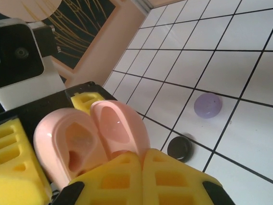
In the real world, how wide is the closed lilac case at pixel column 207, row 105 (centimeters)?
4.8 cm
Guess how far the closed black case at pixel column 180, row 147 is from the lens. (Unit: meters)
0.338 m
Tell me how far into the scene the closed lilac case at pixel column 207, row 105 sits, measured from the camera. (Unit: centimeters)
34.0 cm
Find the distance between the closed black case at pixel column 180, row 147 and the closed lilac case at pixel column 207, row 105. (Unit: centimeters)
8.9 cm
